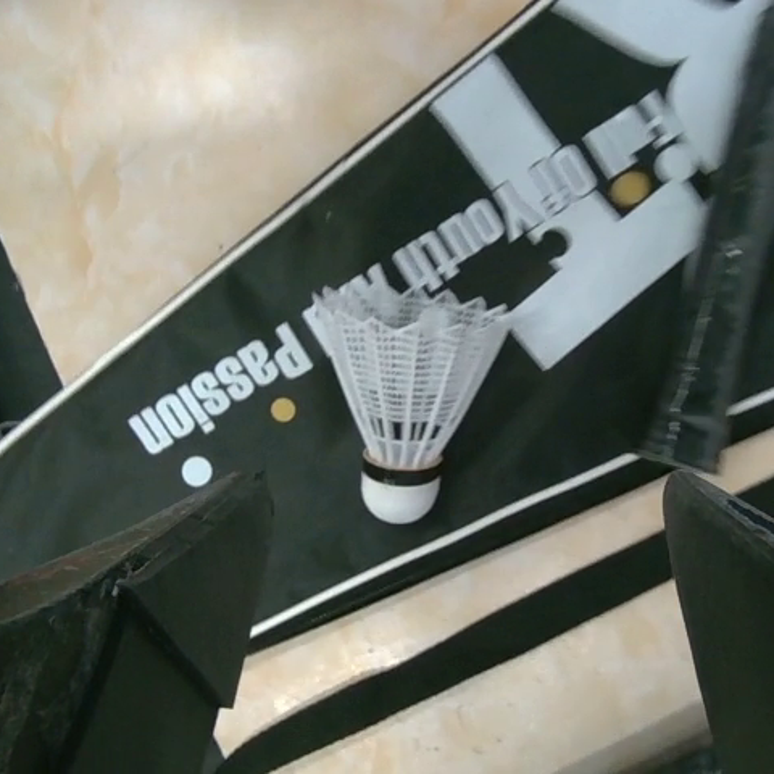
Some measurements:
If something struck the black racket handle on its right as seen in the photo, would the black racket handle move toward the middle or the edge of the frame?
the middle
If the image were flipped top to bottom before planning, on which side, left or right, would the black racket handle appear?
right
